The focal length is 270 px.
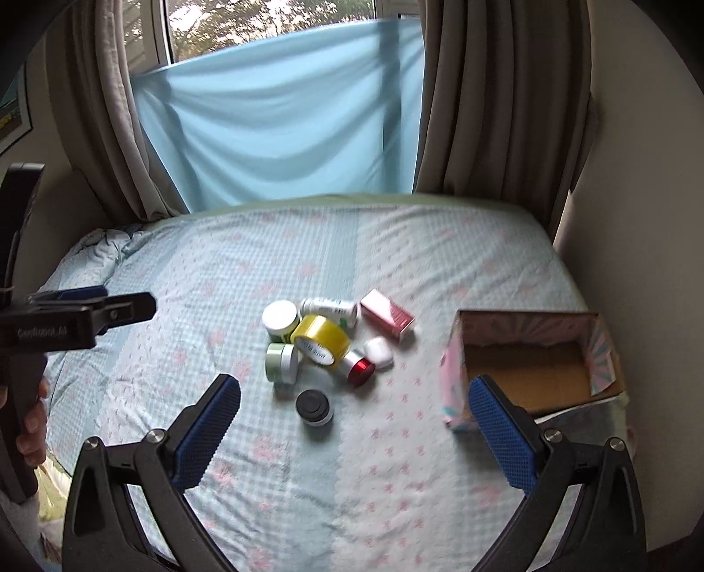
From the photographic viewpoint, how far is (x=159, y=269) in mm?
697

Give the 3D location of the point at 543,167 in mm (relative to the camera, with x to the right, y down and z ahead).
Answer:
(616, -430, 643)

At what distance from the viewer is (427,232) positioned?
68.3 centimetres

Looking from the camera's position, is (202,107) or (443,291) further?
(202,107)

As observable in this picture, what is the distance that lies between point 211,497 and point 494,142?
1110 mm

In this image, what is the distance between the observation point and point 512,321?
1.335ft

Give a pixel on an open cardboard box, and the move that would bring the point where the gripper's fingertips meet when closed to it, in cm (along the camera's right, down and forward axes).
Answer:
(528, 374), offset (32.3, 10.1, 28.5)

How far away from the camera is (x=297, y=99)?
0.76 meters

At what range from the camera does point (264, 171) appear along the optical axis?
3.262ft

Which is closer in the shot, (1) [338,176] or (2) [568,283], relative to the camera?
(2) [568,283]

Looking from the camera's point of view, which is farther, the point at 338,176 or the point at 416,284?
the point at 338,176

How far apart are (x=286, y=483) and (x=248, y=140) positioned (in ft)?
3.67

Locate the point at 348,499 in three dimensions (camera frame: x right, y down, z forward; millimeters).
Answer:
(-8, 298, 328)

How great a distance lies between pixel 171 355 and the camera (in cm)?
50.7

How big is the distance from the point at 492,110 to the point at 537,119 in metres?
0.15

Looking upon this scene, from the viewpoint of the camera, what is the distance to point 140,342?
530mm

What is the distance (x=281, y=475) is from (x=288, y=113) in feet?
3.52

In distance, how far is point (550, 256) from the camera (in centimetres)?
59.9
